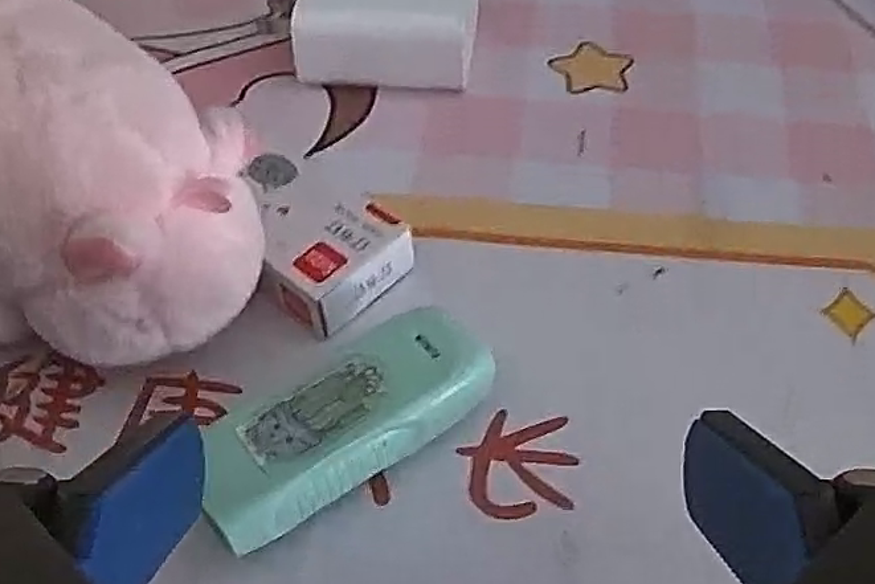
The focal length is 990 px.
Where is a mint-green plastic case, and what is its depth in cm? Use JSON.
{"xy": [347, 428], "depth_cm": 18.5}
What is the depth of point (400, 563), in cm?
18.3
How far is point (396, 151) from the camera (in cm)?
26.9
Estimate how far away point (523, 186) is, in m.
0.258
